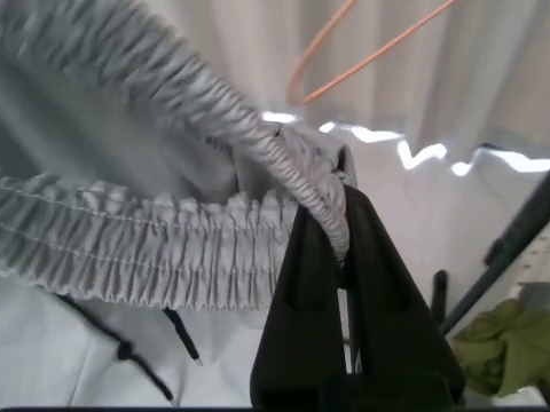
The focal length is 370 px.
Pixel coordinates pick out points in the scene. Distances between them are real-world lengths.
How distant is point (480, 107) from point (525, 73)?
145mm

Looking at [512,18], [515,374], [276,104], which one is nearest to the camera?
[515,374]

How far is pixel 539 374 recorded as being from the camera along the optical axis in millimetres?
493

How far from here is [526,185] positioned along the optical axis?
3.952ft

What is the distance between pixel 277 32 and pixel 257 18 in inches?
3.08

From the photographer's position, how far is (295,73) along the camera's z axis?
1.325m

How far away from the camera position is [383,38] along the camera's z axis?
43.02 inches

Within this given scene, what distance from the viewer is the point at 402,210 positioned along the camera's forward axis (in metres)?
1.214

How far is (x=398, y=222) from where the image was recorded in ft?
3.908

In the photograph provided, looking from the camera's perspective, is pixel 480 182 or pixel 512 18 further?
pixel 480 182

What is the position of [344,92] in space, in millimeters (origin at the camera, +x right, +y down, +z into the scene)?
(249, -411, 1319)

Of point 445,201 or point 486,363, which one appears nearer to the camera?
point 486,363

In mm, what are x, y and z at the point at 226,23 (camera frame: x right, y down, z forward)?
(-166, -623, 1270)

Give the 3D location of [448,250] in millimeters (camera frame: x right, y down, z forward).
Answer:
(540, 138, 1117)

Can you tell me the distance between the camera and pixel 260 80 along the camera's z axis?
56.45 inches

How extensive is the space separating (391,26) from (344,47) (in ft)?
0.546

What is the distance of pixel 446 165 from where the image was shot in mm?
1295

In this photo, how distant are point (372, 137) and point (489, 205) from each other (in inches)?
18.86

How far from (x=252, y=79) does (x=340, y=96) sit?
0.354 metres

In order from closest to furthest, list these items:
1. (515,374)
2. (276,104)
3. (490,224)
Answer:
(515,374)
(490,224)
(276,104)

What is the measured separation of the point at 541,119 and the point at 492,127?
0.151m

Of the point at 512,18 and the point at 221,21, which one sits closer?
the point at 512,18

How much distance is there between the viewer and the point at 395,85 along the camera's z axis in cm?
121.6
